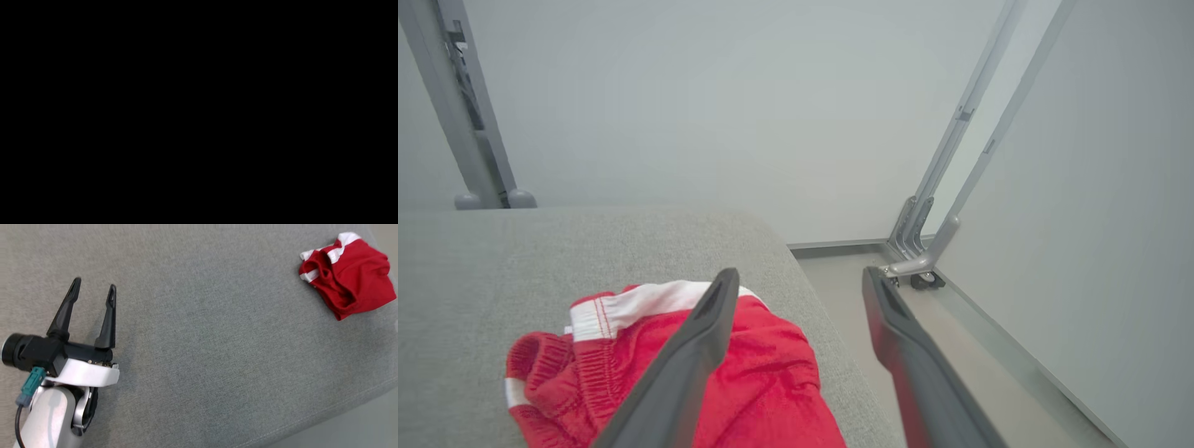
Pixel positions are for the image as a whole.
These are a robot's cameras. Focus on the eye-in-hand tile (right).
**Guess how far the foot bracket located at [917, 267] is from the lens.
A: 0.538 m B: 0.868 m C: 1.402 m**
B

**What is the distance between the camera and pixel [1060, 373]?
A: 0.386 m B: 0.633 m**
B

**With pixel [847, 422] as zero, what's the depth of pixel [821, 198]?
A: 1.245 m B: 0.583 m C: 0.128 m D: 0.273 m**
B

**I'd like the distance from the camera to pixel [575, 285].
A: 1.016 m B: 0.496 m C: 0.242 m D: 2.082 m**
C

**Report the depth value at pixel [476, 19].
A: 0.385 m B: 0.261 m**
A

